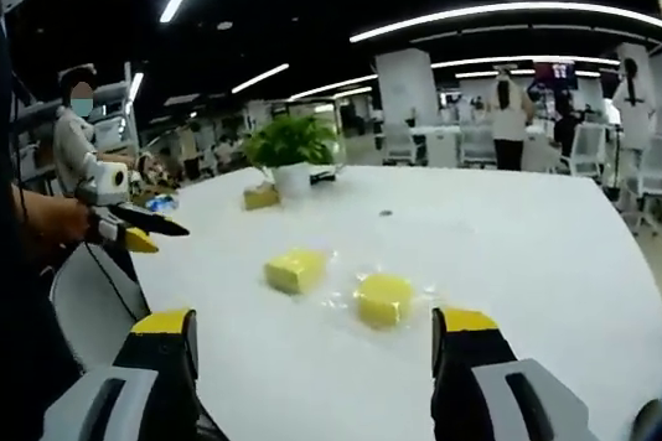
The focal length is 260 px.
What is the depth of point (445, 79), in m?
5.054
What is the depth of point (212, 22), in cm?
272.5
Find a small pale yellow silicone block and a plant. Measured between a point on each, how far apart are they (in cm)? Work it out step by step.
Small pale yellow silicone block: at (293, 273), depth ≈ 41.3 cm
Plant: at (290, 140), depth ≈ 93.4 cm
Gap in the image plane ≈ 33.4 cm
Depth gap = 93.4 - 41.3 = 52.1 cm
Straight-line distance = √(gap in the image plane² + depth gap²) = √(33.4² + 52.1²) = 61.9 cm
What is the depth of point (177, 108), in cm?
501.5
